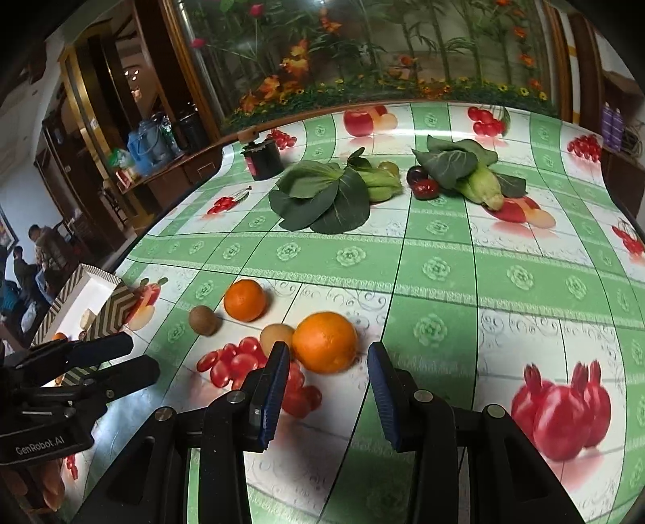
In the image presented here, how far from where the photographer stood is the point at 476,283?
149mm

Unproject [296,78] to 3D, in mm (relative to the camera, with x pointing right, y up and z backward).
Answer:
(-125, 946, -831)

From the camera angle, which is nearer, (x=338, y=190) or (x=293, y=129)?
(x=338, y=190)

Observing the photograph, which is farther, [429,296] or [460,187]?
[460,187]

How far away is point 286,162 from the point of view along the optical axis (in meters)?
0.400

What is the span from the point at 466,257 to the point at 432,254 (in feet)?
0.090

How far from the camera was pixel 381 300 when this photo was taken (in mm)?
160

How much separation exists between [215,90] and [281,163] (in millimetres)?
1155

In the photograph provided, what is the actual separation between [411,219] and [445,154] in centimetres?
8.2

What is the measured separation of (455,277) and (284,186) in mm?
186

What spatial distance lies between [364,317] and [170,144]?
66.34 inches

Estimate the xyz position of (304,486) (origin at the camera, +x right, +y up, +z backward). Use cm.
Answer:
(-1.0, -10.0, -9.5)

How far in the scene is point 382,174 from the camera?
8.95 inches

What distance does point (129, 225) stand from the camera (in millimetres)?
3023

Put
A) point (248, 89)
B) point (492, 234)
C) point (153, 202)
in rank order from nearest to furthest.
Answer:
point (492, 234) < point (248, 89) < point (153, 202)

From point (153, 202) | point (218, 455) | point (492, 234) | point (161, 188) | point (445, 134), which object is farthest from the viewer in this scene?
point (153, 202)

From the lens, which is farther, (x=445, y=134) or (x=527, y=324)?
(x=445, y=134)

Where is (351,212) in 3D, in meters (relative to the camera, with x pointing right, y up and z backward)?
(0.026, 0.072, -0.231)

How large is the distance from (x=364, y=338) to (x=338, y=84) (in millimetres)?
1181

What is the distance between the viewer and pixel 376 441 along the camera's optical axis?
10.4 centimetres

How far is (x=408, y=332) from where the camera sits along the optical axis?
140 millimetres

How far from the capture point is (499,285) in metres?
0.143

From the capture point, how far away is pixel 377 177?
0.225m
